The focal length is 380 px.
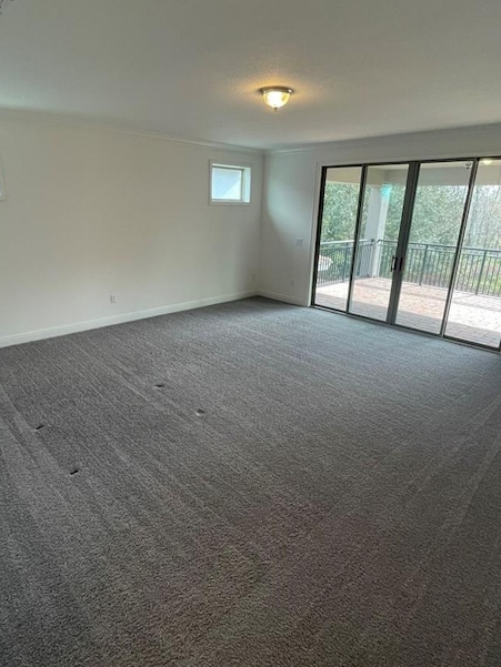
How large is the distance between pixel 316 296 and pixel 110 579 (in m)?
5.21

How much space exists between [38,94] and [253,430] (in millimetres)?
3353

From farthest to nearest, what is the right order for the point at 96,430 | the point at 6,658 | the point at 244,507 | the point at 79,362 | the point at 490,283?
1. the point at 490,283
2. the point at 79,362
3. the point at 96,430
4. the point at 244,507
5. the point at 6,658

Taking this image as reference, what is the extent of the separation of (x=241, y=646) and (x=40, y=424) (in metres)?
2.12

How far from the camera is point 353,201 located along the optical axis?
18.1ft

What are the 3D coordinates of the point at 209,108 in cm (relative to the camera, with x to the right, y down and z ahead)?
(-39, -212, 347)

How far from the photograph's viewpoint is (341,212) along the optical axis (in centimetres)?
573

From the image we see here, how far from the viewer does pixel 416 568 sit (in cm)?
187

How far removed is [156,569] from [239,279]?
5.25m

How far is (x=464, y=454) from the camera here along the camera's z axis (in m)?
2.73

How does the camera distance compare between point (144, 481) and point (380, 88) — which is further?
point (380, 88)

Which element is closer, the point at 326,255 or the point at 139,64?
the point at 139,64

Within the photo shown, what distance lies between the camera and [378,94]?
2.98 metres

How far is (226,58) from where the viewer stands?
2273 mm

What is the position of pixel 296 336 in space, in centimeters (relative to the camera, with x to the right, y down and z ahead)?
(58, 3, 492)

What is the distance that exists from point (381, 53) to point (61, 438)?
10.6ft

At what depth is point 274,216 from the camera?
251 inches

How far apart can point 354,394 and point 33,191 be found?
4.00m

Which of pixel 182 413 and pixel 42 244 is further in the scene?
pixel 42 244

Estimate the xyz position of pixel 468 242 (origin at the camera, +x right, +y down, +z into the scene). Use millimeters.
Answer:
(2634, -1117, 4665)

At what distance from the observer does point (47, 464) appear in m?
2.44

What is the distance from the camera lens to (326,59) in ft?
7.45

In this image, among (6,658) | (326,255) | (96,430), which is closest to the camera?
(6,658)
